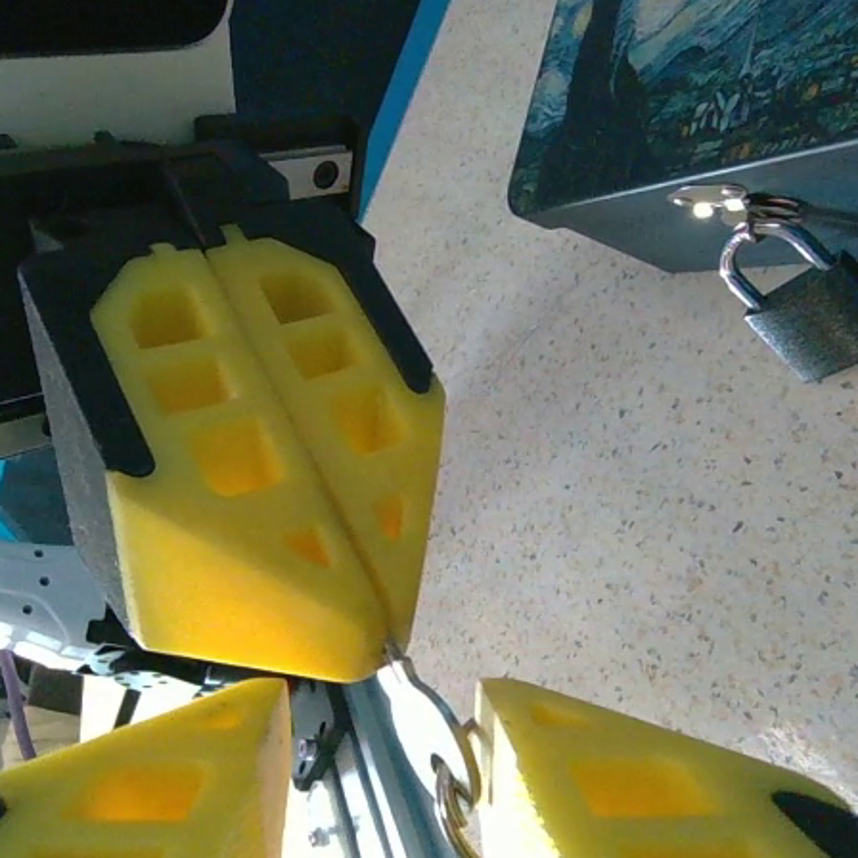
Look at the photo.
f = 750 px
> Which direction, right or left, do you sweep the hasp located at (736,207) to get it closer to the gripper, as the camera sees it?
left
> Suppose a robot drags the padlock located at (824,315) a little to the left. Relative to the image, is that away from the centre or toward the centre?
toward the centre
